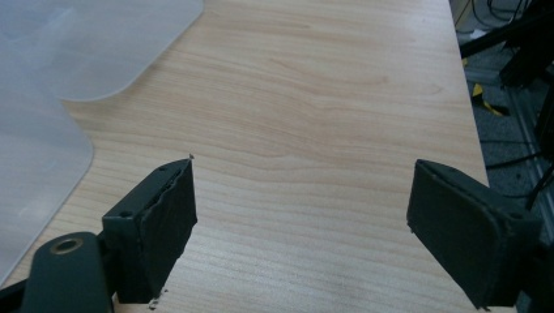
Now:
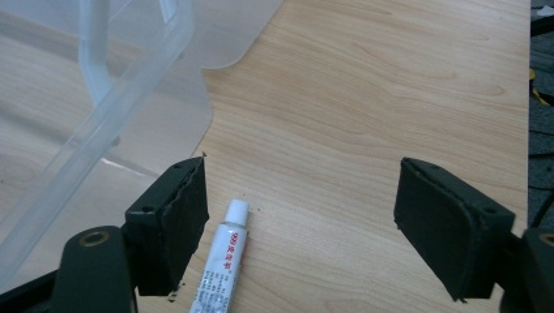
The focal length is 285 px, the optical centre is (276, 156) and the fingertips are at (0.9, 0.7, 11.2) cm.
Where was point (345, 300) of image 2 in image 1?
out of view
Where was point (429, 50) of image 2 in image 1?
[354, 57]
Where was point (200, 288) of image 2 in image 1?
out of view
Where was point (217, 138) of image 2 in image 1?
[96, 186]
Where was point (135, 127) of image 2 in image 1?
out of view
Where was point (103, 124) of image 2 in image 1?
out of view
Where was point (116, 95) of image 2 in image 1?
out of view
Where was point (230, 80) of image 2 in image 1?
[122, 113]
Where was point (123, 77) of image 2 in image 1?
out of view
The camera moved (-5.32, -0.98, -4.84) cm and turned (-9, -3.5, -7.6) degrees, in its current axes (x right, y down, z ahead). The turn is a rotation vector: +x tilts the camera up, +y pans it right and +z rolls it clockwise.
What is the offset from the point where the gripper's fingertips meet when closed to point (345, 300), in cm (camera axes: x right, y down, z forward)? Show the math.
Same point in image 1: out of view, so can't triangulate
Estimated depth ≈ 18.0 cm
Right of the camera = (x − centre x) × depth ÷ focal length = (345 − 276) × 18.0 ÷ 285 = 4.4 cm
Down from the camera = (y − centre y) × depth ÷ focal length = (300 − 156) × 18.0 ÷ 285 = 9.1 cm
Offset = (right, down, depth) − fingertips = (4.4, 9.1, 18.0) − (0.9, 0.7, 11.2) = (3.5, 8.4, 6.8) cm
Between the fingers? no
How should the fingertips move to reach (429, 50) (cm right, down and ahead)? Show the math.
Same point in image 1: (354, 57)
Lens distortion: small
Without the rotation = (354, 57) rotated by (9, 3.5, 7.6) degrees = (396, 15)
Disparity in y = 15 − 50 = -35 px
Pixels from centre = 15 − 156 = -141 px
Depth = (focal length × move down − pixels from centre × move ahead) ÷ disparity = (285 × (-0.98) − (-141) × (-4.84)) ÷ (-35) = (-279.3 − 682.44) ÷ (-35) = -961.74 ÷ (-35) = 27.5 cm
Right of the camera ≈ 14.9 cm
Down from the camera ≈ -10.4 cm
Offset = (right, down, depth) − fingertips = (14.9, -10.4, 27.5) − (0.9, 0.7, 11.2) = (14.0, -11.1, 16.3) cm
Between the fingers? no
